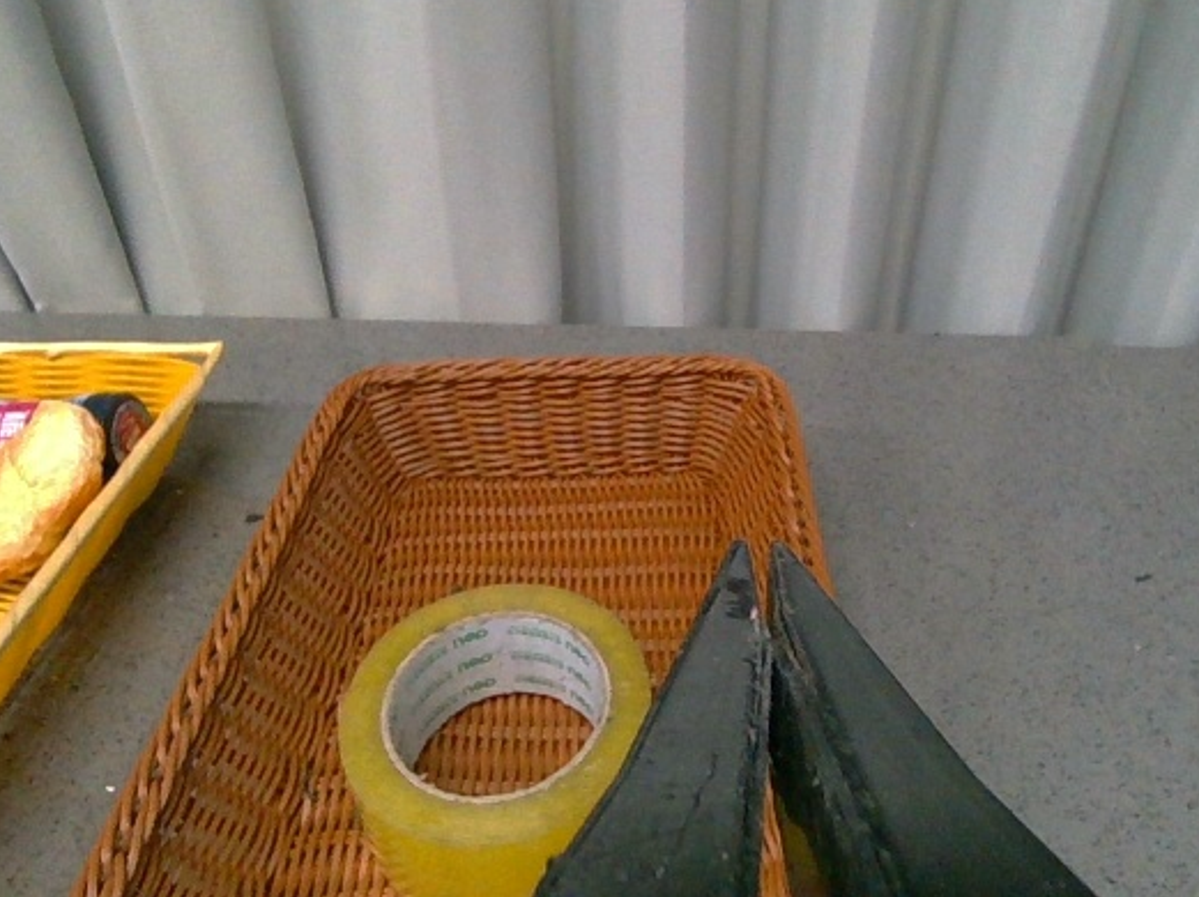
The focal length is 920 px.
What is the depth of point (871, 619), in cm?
43.8
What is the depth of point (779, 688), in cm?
7.6
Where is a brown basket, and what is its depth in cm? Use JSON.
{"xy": [604, 479], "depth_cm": 50.7}
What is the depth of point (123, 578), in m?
0.463
